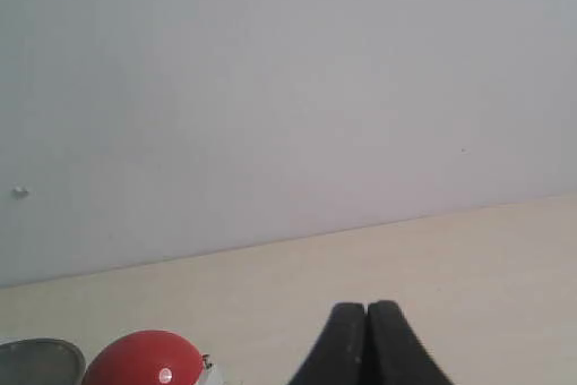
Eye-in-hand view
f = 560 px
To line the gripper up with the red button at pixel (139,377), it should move 158 mm to the left and 197 mm down.
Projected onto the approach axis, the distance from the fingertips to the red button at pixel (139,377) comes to 234 mm.
